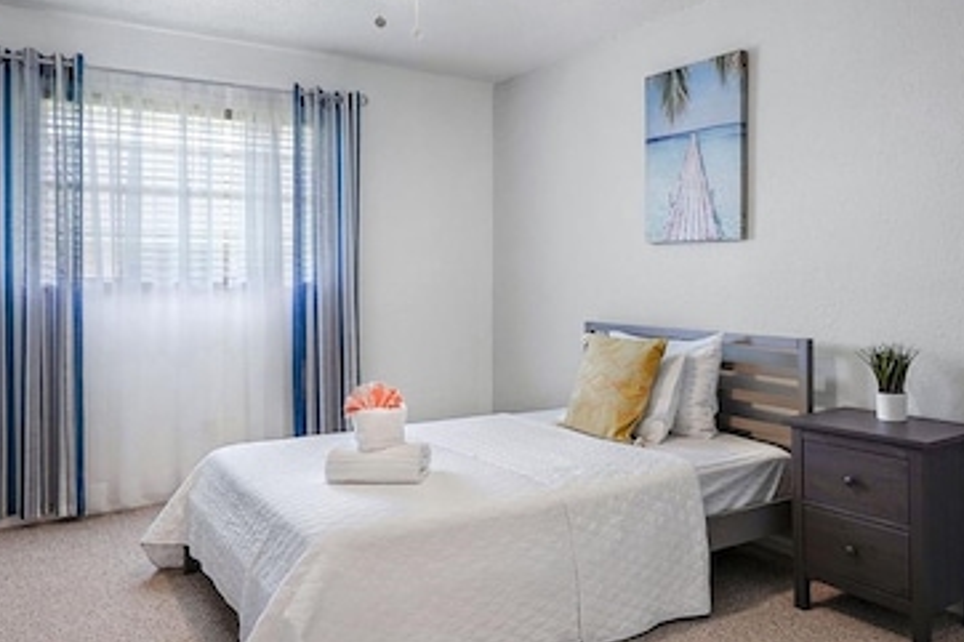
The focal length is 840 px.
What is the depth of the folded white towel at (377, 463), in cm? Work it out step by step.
Opposite edges: (325, 466), (430, 462)
Actual size ≈ 36.6 cm
Size in the image = √((430 − 325)² + (466 − 462)²) = 105 px
Depth = focal length × actual size / size in the image = 840 × 36.6 / 105 = 292.8 cm
